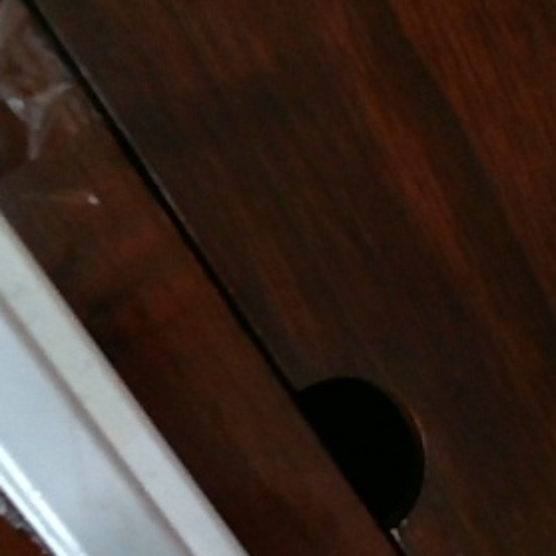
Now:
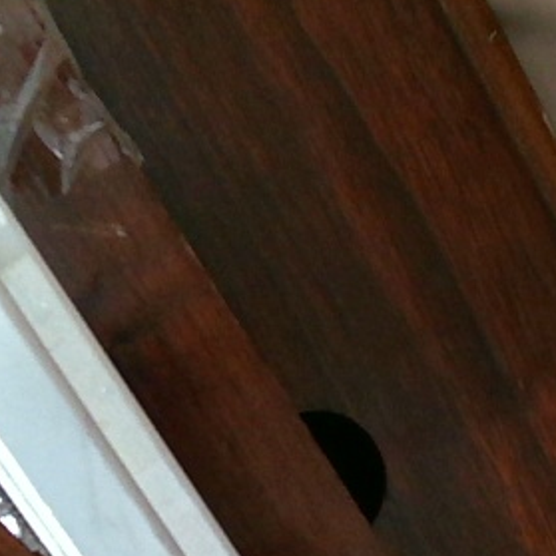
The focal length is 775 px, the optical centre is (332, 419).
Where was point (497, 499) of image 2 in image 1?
[552, 476]
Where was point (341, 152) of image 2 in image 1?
[367, 49]
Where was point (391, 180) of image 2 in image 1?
[427, 86]
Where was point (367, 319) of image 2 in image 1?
[401, 262]
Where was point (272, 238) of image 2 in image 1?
[283, 159]
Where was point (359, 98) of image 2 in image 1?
out of view
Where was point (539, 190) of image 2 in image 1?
out of view
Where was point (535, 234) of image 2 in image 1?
out of view
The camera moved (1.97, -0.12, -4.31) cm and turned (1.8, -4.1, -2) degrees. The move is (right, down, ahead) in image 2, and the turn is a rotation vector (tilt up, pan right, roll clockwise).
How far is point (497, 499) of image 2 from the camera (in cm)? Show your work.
Match in image 1: (552, 476)
Lens distortion: small
Without the rotation = (552, 476) rotated by (-1.8, 4.1, 2) degrees = (611, 511)
Parallax in x = 611 − 497 = 114 px
Pixels from centre = 611 − 332 = 279 px
Depth = (focal length × move right − pixels from centre × move ahead) / parallax = (775 × 1.97 − 279 × (-4.31)) / 114 = (1526.75 − (-1202.49)) / 114 = 2729.24 / 114 = 23.9 cm
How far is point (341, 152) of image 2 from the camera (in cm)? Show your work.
Match in image 1: (367, 49)
Lens distortion: small
Without the rotation = (367, 49) rotated by (-1.8, 4.1, 2) degrees = (434, 79)
Parallax in x = 434 − 341 = 93 px
Pixels from centre = 434 − 332 = 102 px
Depth = (focal length × move right − pixels from centre × move ahead) / parallax = (775 × 1.97 − 102 × (-4.31)) / 93 = (1526.75 − (-439.62)) / 93 = 1966.37 / 93 = 21.1 cm
